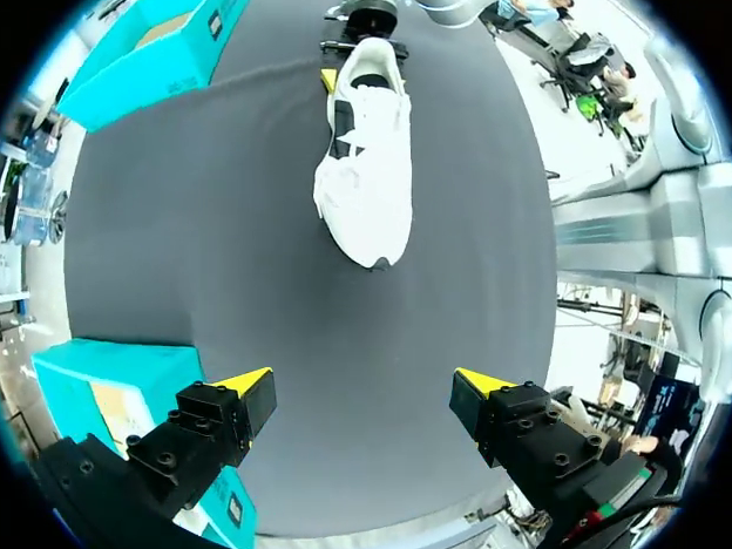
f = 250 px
Which is at less depth: the point at (429, 241) or the point at (205, 275)? Return JSON. -> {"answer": "point at (205, 275)"}
Of the point at (352, 79) and the point at (473, 176), which is a longer way from the camera? Return JSON. -> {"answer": "point at (473, 176)"}
For the point at (536, 234) and the point at (367, 218), whose distance to the camera is larger? Return JSON. -> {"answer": "point at (536, 234)"}
